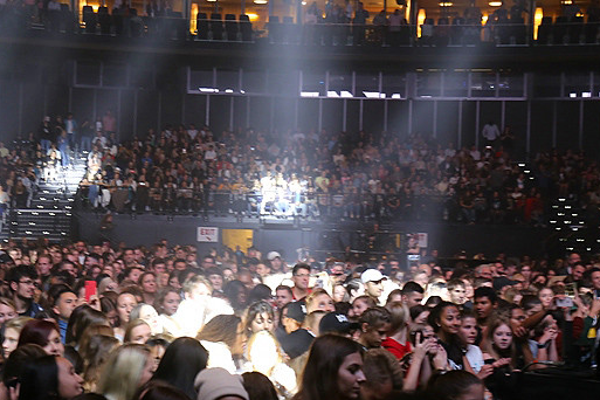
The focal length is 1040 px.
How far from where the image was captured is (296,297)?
1440 cm

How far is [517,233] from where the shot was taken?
32.9m

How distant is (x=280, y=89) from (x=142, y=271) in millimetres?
26942

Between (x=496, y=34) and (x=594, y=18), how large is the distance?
382 centimetres

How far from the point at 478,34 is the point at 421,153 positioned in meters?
6.10

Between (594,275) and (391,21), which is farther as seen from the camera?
(391,21)

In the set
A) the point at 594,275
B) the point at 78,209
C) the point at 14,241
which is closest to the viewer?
the point at 594,275

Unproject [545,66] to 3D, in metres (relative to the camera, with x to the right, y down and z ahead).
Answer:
(9.53, -5.23, 41.75)

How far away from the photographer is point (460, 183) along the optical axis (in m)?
35.1

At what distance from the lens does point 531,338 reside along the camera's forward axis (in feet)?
35.4

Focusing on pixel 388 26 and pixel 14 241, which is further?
pixel 388 26

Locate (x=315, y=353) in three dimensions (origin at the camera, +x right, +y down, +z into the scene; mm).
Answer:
(82, 859, 5814)

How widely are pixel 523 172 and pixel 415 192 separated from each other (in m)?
4.57

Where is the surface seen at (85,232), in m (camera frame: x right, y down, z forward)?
(-6.53, 0.98, 31.16)

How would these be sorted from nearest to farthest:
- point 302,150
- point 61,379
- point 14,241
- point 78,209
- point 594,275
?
1. point 61,379
2. point 594,275
3. point 14,241
4. point 78,209
5. point 302,150

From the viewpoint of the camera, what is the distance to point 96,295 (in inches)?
600

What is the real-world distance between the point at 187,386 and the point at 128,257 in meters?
14.5

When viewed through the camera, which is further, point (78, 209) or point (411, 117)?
point (411, 117)

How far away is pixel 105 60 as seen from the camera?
4112 centimetres

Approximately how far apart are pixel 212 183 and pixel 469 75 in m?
13.5

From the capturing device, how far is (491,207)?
33550mm

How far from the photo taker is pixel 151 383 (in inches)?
193

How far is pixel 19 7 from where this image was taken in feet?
124
